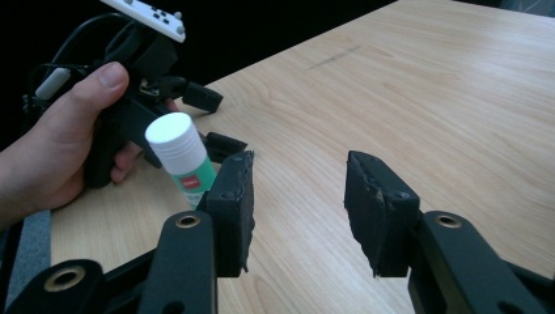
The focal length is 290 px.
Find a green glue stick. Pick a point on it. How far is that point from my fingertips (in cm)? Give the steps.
Where the fingertips would meet: pixel (299, 173), depth ≈ 11.2 cm
Green glue stick: pixel (172, 135), depth ≈ 14.9 cm
Forward = object depth - fingertip depth = 14.9 - 11.2 = 3.7 cm
Right of the fingertips ≈ -6.4 cm
Down from the fingertips ≈ -1.8 cm
Total distance = sqrt(forward^2 + right^2 + down^2) = sqrt(3.7^2 + (-6.4)^2 + (-1.8)^2) = 7.6 cm
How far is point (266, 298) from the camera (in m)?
0.174
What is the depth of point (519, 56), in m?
0.309
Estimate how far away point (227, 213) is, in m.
0.073
